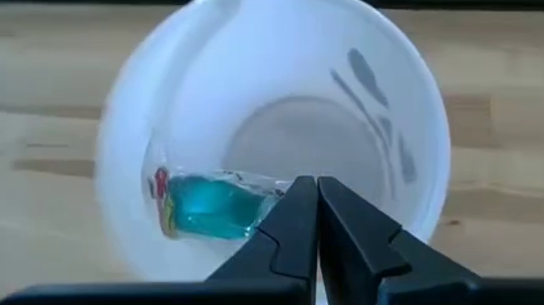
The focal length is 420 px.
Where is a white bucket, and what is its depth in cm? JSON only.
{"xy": [270, 45], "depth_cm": 21.9}
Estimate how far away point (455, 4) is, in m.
0.29
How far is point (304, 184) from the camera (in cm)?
10.1
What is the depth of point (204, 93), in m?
0.23
